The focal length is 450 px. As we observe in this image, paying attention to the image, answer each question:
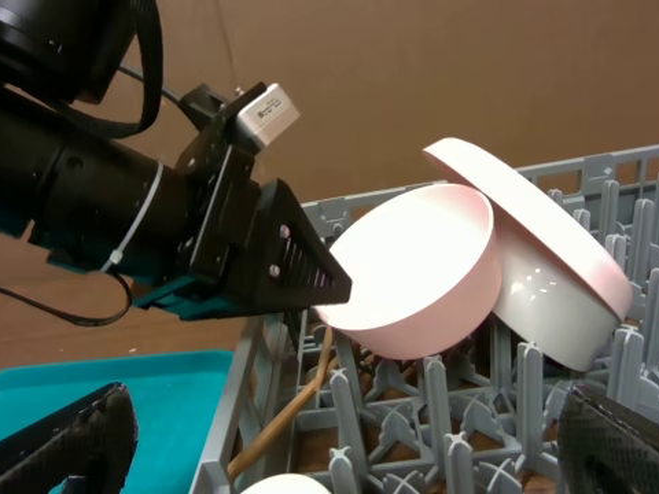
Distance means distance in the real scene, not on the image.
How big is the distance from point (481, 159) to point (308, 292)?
137 millimetres

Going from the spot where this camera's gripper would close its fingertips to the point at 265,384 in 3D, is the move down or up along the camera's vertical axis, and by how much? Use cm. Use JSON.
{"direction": "down", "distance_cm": 5.3}

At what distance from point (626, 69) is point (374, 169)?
1.061 ft

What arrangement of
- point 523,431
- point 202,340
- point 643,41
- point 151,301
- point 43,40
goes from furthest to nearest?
1. point 643,41
2. point 202,340
3. point 523,431
4. point 151,301
5. point 43,40

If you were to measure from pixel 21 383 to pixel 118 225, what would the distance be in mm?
362

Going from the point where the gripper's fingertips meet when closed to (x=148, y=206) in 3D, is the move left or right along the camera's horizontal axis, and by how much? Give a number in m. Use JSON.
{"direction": "left", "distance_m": 0.080}

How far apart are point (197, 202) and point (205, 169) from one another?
0.02m

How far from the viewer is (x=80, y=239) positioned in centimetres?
18.6

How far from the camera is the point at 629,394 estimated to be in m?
0.24

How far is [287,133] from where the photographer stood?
573 millimetres

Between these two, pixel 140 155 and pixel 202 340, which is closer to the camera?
pixel 140 155

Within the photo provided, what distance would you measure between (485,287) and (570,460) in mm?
156

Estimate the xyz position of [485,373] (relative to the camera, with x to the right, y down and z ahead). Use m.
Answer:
(0.118, 0.096, 0.332)

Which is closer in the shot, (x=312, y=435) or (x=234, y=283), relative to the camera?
(x=234, y=283)

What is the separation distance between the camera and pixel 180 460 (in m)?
0.33

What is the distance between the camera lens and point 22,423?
39.7 centimetres

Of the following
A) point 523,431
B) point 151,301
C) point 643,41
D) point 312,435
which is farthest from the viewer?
point 643,41

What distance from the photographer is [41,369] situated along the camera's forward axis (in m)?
0.44

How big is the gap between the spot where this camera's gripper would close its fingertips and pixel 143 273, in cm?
14.1

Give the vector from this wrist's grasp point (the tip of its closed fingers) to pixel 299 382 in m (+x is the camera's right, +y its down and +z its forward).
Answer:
(-0.027, 0.075, 0.266)

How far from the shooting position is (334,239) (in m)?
0.48

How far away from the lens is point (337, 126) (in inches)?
22.27

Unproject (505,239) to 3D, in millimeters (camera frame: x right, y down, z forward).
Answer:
(109, -5, 271)

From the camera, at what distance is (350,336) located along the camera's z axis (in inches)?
10.20

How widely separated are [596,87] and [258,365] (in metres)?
0.52

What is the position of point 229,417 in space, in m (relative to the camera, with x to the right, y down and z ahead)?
(-0.048, 0.083, 0.216)

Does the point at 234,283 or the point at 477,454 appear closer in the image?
the point at 234,283
